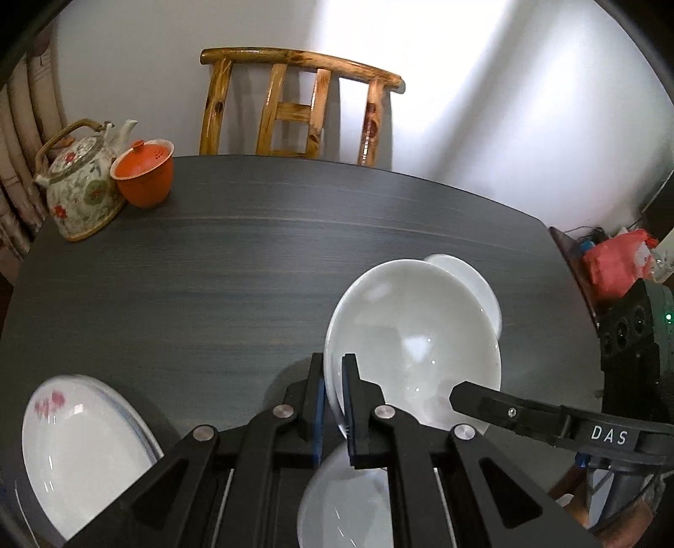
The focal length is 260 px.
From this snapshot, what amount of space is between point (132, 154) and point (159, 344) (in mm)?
228

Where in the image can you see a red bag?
(619, 261)

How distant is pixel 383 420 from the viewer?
71 millimetres

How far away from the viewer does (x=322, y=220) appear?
32.2 cm

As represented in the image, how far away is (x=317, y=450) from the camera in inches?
2.54

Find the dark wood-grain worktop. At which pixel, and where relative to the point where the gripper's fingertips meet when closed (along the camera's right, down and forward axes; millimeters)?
(253, 261), offset (-84, -67, 136)

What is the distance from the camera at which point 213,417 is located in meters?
0.18

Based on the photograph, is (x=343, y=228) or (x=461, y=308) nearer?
(x=461, y=308)

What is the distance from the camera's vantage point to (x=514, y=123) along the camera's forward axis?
17.76 inches

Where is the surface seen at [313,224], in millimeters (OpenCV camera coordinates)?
(-23, -85, 315)

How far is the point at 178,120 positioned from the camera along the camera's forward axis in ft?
1.39

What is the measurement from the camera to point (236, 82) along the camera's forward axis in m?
0.38

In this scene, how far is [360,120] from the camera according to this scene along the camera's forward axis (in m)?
0.50

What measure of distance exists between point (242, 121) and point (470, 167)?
61.8 centimetres

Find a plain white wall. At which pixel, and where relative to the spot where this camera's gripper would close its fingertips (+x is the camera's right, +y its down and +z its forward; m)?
[506,106], offset (0.442, -0.507, 0.283)

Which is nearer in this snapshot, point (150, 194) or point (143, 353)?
point (143, 353)

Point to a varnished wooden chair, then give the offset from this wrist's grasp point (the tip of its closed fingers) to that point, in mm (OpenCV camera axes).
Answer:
[295, 106], offset (-72, -404, 283)

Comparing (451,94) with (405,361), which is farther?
(451,94)

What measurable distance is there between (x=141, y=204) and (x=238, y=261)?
0.548ft

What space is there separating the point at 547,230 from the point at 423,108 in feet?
1.65

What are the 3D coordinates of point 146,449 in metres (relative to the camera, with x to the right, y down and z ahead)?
(-0.127, 0.108, 0.119)
